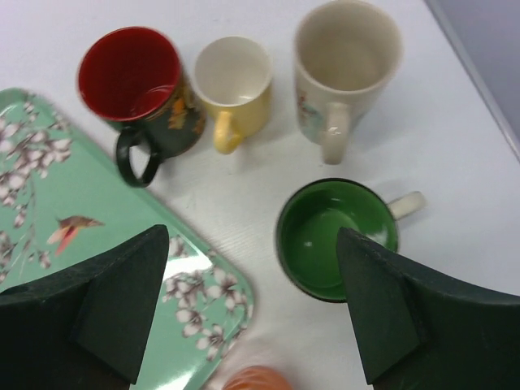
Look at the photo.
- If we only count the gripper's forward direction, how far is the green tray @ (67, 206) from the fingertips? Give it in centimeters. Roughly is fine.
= 16
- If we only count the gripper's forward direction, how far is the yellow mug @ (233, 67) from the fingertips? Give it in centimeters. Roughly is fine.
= 23
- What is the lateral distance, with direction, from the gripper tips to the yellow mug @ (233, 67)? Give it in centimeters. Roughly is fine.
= left by 2
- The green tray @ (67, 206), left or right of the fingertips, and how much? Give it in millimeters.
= left by 233
